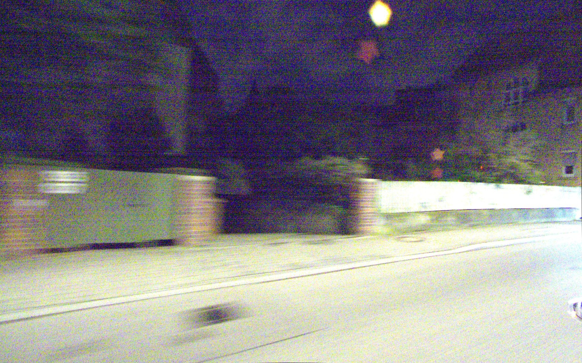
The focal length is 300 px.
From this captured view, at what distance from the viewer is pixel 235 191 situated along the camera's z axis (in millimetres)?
17731

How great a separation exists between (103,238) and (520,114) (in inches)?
949

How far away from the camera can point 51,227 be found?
5.56 metres

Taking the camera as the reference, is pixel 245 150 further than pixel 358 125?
Yes

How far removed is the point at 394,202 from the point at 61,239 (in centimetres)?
827

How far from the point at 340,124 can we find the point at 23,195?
1119 centimetres

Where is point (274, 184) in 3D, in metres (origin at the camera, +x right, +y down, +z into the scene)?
(-0.93, 0.02, 15.05)

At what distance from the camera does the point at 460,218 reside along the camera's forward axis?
10.5 m

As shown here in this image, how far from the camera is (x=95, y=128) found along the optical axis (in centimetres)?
1724

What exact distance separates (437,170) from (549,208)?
6.41 meters

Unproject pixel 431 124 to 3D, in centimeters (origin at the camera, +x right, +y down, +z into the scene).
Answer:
(1677, -688, 3620)

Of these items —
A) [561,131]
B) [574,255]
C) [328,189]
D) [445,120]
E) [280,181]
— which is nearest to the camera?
[574,255]

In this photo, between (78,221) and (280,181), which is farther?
(280,181)

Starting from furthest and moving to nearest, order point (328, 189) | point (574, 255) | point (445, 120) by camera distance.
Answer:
point (445, 120)
point (328, 189)
point (574, 255)

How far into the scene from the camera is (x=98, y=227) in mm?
5902

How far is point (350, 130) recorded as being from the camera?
49.6 feet

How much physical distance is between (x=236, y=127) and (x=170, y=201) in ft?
84.2

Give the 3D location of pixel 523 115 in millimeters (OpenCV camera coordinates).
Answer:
(15216, -4361, 19684)

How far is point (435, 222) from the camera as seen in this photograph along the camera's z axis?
9883mm

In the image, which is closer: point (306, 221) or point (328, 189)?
point (328, 189)

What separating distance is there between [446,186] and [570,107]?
46.6 ft

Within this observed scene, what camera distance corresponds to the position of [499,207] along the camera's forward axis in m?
11.8

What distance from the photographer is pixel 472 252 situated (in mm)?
6962
